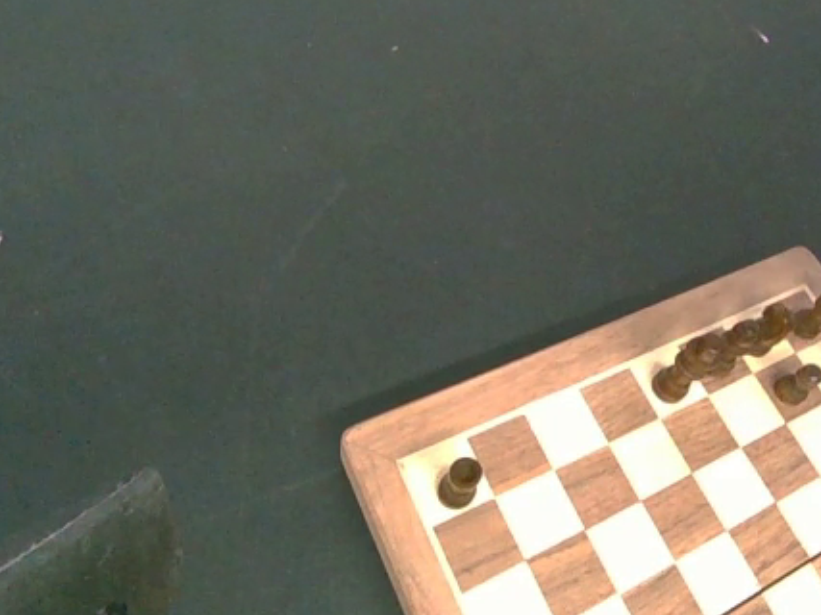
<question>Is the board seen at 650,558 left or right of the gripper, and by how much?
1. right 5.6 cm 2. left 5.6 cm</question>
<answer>1</answer>
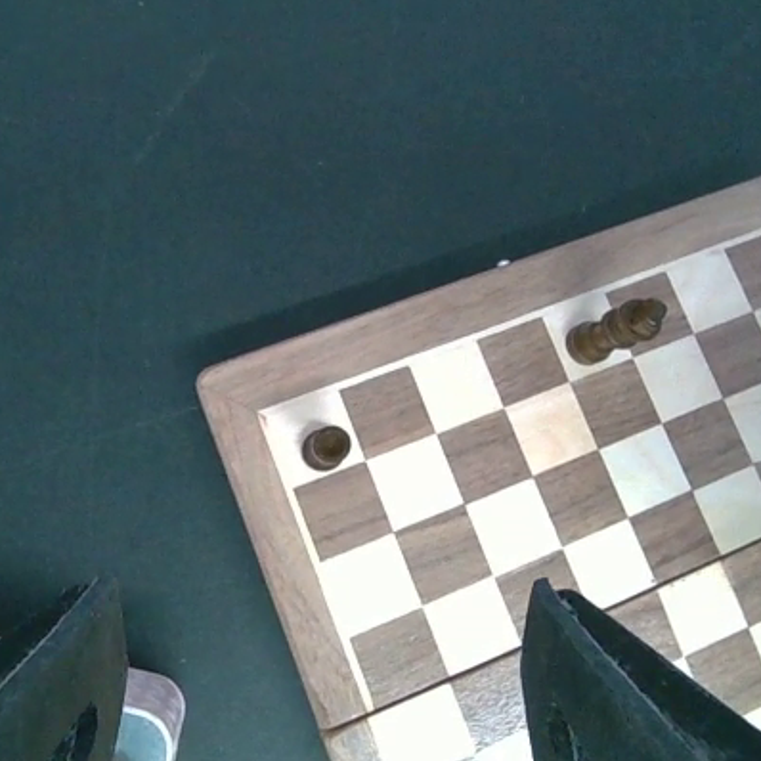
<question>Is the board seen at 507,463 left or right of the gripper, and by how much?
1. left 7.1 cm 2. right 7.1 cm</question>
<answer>2</answer>
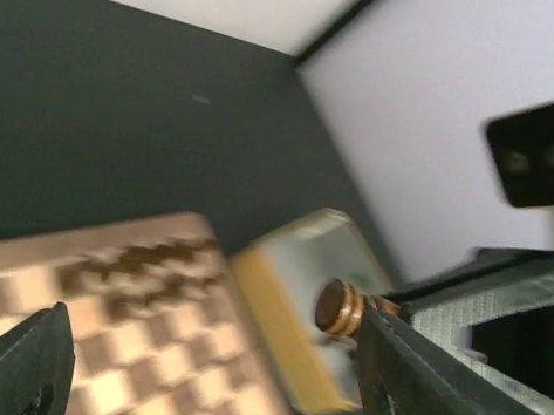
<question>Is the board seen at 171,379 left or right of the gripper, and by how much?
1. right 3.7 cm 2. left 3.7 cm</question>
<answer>2</answer>
